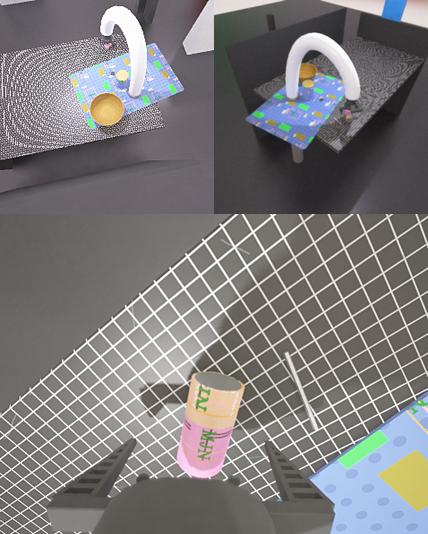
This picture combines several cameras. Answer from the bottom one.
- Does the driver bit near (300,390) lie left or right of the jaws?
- right
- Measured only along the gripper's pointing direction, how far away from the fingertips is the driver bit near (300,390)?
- about 1.7 centimetres
